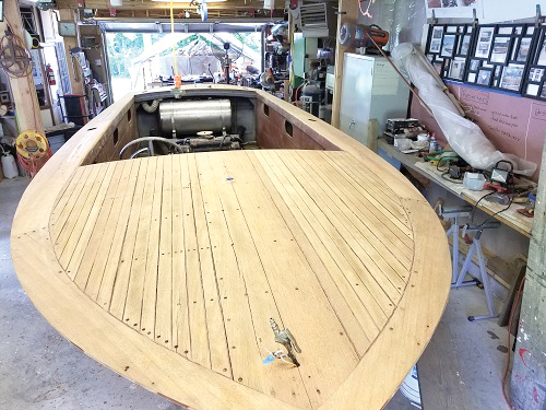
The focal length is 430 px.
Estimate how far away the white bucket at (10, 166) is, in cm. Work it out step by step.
Edge pixels: (6, 154), (12, 178)
Actual span ≈ 30.1 cm
Span in the image = √((12 - 6)² + (178 - 154)²) = 25 px
Distance from the camera = focal length · actual span / span in the image = 430 · 30.1 / 25 = 517.7 cm
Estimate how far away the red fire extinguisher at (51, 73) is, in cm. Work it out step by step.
Edge pixels: (48, 64), (53, 85)
Actual span ≈ 36.9 cm
Span in the image = √((53 - 48)² + (85 - 64)²) = 22 px
Distance from the camera = focal length · actual span / span in the image = 430 · 36.9 / 22 = 721.2 cm
